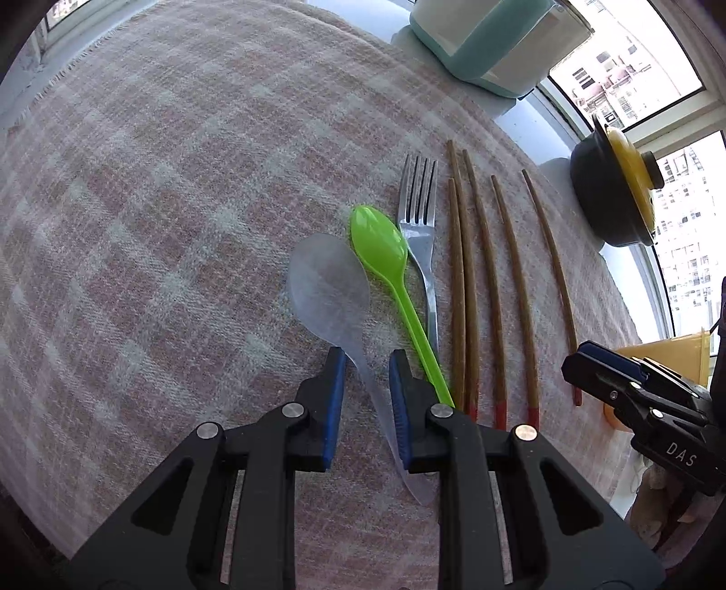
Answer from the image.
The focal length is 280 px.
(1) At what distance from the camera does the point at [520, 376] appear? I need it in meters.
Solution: 0.164 meters
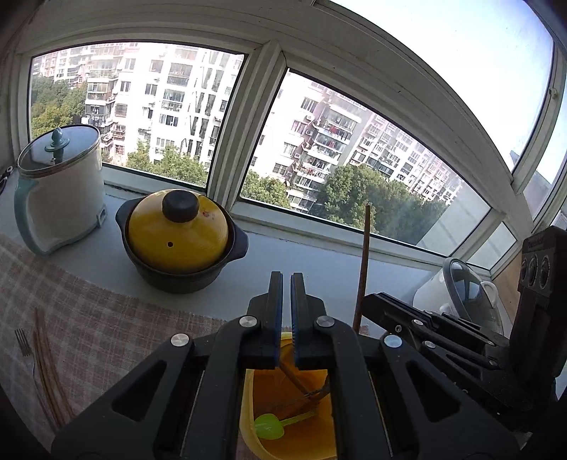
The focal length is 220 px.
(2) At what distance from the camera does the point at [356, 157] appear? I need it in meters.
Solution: 0.419 meters
